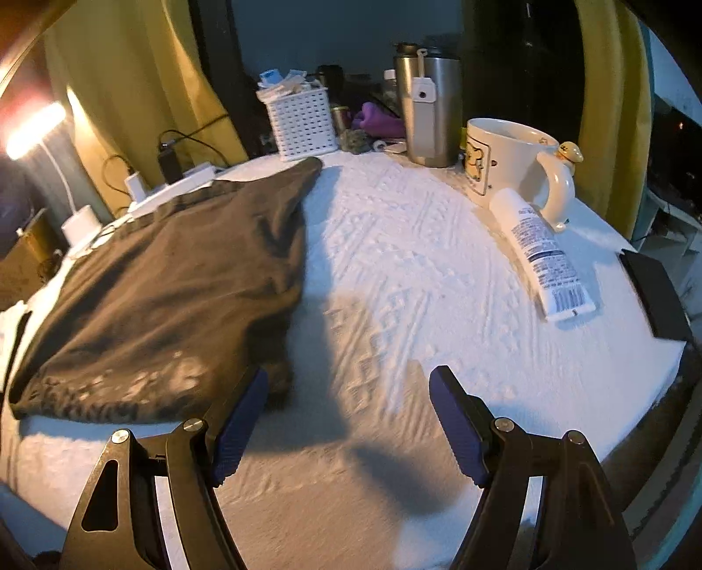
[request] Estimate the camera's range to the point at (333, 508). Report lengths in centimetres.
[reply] Roughly 9.9 centimetres.
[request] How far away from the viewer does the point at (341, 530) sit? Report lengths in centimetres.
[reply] Maybe 9.1 centimetres.
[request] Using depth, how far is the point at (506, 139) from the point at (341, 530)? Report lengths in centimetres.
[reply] My estimate is 29.0 centimetres.
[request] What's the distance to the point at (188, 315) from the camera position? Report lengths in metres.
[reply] Maybe 0.170 metres.
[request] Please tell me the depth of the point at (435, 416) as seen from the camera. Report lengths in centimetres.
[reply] 12.3 centimetres.
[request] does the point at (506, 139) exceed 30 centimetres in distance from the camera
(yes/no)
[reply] no
